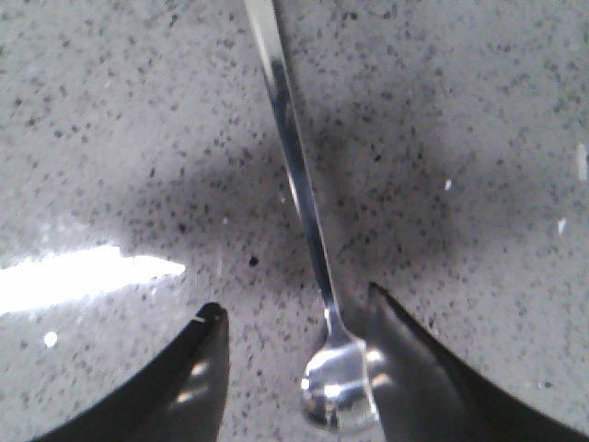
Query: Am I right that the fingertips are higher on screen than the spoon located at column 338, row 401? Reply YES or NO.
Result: YES.
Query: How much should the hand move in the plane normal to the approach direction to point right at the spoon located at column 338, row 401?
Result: 1.4 centimeters to the right, 5.8 centimeters down.
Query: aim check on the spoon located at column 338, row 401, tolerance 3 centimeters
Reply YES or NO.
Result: NO.
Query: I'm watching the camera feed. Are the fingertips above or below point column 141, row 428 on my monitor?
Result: Above.
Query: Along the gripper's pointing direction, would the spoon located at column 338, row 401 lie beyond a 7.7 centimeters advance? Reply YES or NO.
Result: NO.
